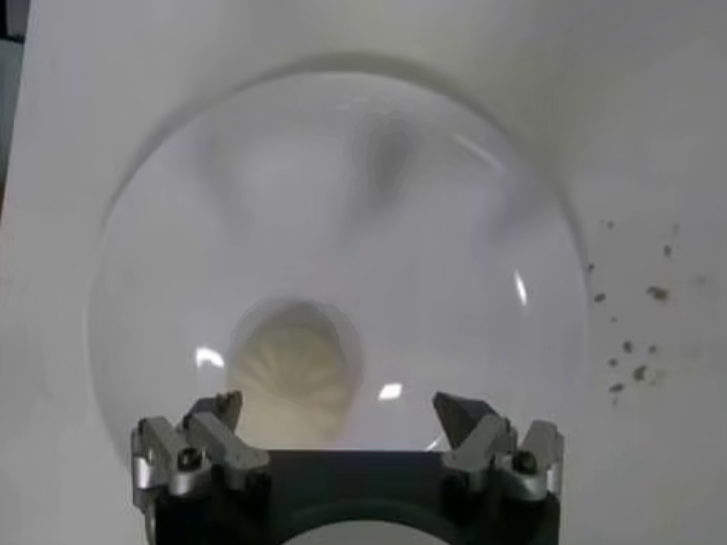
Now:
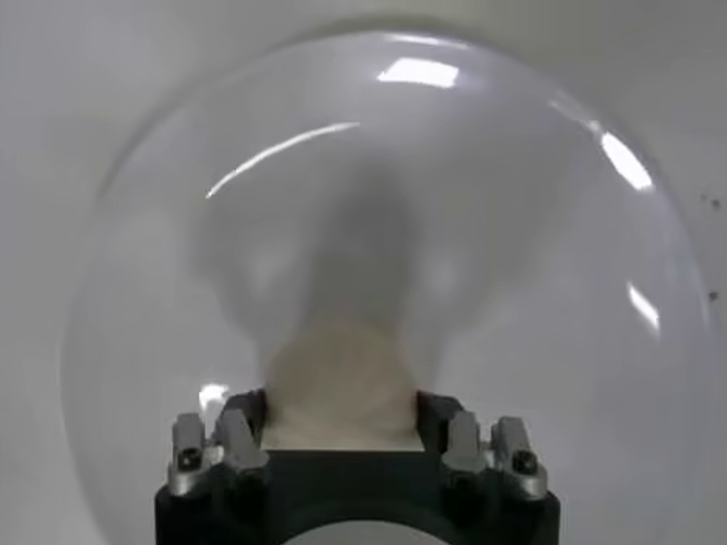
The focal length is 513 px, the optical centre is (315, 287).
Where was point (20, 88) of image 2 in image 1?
[60, 90]
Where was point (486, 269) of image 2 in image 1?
[424, 264]
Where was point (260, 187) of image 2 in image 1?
[249, 187]
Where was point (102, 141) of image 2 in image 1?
[125, 139]
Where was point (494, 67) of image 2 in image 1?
[440, 106]
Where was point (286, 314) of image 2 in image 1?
[264, 288]
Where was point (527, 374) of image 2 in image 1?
[449, 348]
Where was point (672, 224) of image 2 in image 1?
[568, 241]
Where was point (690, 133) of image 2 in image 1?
[596, 168]
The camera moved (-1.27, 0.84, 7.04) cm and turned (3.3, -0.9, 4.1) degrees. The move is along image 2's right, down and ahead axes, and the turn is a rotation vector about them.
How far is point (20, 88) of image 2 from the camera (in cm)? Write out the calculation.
Match in image 1: (60, 90)
Lens distortion: small
Without the rotation = (60, 90) rotated by (-3.3, 0.9, -4.1) degrees = (63, 142)
Shift in y = 142 − 88 = 54 px
Pixels from centre = 142 − 287 = -145 px
Depth = (focal length × move down − pixels from centre × move ahead) ÷ shift = (513 × 0.84 − (-145) × 7.04) ÷ 54 = (430.92 − (-1020.8)) ÷ 54 = 1451.72 ÷ 54 = 26.9 cm
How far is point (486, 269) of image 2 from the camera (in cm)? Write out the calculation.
Match in image 1: (424, 264)
Lens distortion: small
Without the rotation = (424, 264) rotated by (-3.3, 0.9, -4.1) degrees = (431, 285)
Shift in x = 431 − 486 = -55 px
Pixels from centre = 431 − 315 = 116 px
Depth = (focal length × move right − pixels from centre × move ahead) ÷ shift = (513 × (-1.27) − 116 × 7.04) ÷ (-55) = (-651.51 − 816.64) ÷ (-55) = -1468.15 ÷ (-55) = 26.7 cm
